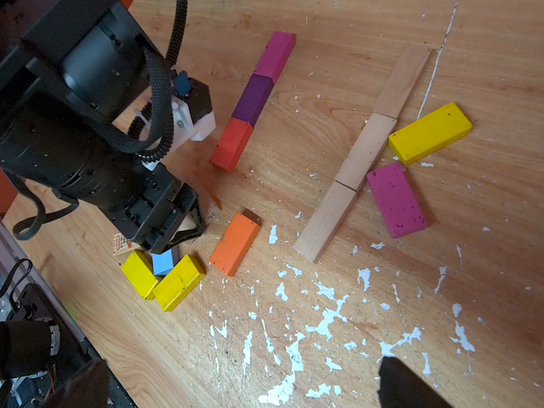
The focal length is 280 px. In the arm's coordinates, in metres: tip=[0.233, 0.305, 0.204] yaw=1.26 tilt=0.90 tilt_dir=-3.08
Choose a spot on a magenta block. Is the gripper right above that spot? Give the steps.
Magenta block: at (396, 199)
Spot straight below the gripper: (332, 344)
Error right in the image ≈ 0.069 m
Error up in the image ≈ 0.115 m
Image right, in the arm's axes = (cos(yaw), sin(yaw)) = (cos(1.26), sin(1.26)) = (0.306, 0.952)
Image up, in the arm's axes = (-sin(yaw), cos(yaw)) = (-0.952, 0.306)
Move = error right * image right + error up * image up = 0.069 * (0.306, 0.952) + 0.115 * (-0.952, 0.306) = (-0.088, 0.101) m
Target = tip + move = (0.233, 0.305) + (-0.088, 0.101) = (0.145, 0.406) m
Distance to move = sqrt((-0.088)^2 + 0.101^2) = 0.134 m
Lined up (within 0.02 m)? 0.134 >= 0.02, so no
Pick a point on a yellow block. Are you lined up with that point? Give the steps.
Yellow block: at (429, 131)
Spot straight below the gripper: (332, 344)
Error right in the image ≈ 0.106 m
Error up in the image ≈ 0.172 m
Image right, in the arm's axes = (cos(yaw), sin(yaw)) = (cos(1.26), sin(1.26)) = (0.306, 0.952)
Image up, in the arm's axes = (-sin(yaw), cos(yaw)) = (-0.952, 0.306)
Move = error right * image right + error up * image up = 0.106 * (0.306, 0.952) + 0.172 * (-0.952, 0.306) = (-0.131, 0.154) m
Target = tip + move = (0.233, 0.305) + (-0.131, 0.154) = (0.102, 0.459) m
Distance to move = sqrt((-0.131)^2 + 0.154^2) = 0.202 m
Lined up (within 0.02 m)? 0.202 >= 0.02, so no
